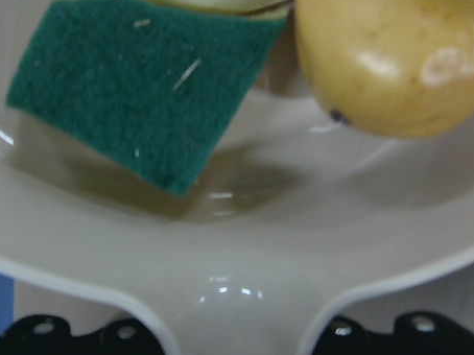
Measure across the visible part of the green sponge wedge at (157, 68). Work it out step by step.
Real size ≈ 6.5 cm
Edges: (48, 9), (235, 111)
Size in pixels = √((235 − 48)² + (111 − 9)²) = 213 px
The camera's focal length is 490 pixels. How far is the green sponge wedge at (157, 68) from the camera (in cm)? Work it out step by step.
Depth = focal length × real size ÷ size in pixels = 490 × 6.5 ÷ 213 = 15.0 cm
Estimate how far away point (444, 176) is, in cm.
16.1
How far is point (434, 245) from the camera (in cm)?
14.2
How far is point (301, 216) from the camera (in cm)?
16.4
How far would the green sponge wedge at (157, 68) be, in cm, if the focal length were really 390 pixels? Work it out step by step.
Depth = focal length × real size ÷ size in pixels = 390 × 6.5 ÷ 213 = 11.9 cm
